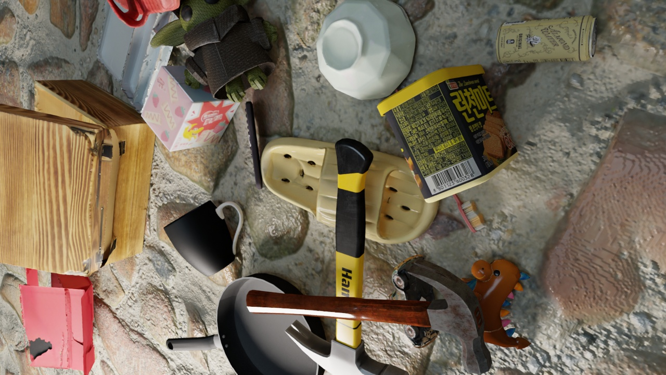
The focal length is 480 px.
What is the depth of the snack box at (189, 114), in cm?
69.0
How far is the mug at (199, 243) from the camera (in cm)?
74.4
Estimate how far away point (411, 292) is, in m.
0.550
